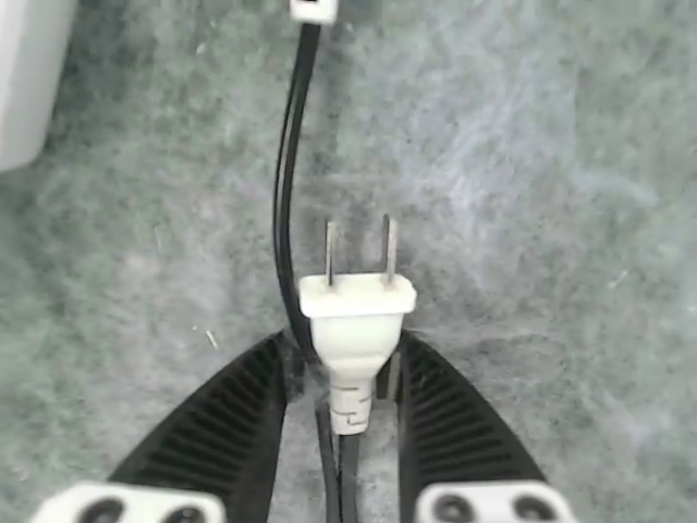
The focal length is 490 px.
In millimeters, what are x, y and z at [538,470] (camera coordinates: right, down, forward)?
(30, 34, 82)

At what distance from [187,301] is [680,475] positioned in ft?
0.46

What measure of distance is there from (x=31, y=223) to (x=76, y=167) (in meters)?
0.02

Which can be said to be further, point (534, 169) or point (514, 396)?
point (514, 396)

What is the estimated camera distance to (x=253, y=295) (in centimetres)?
11.3

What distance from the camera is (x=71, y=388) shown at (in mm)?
119

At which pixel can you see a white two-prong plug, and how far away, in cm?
(355,304), 9.8 cm

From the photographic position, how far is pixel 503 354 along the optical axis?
4.77 inches

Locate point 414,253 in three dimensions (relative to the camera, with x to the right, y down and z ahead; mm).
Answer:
(13, -2, 111)

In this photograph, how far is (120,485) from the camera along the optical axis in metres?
0.07

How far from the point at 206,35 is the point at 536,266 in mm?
85

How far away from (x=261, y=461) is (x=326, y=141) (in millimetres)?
63

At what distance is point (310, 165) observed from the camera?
0.10m

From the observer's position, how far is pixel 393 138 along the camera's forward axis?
10.2cm

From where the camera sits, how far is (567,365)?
12.3 cm

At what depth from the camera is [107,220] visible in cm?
10.5

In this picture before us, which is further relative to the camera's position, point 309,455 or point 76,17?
point 309,455
